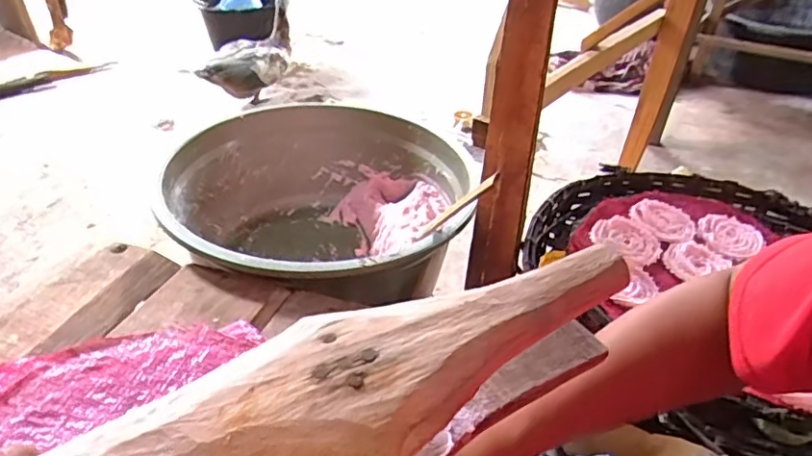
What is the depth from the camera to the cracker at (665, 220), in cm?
71.2
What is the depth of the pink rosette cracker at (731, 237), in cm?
70.4
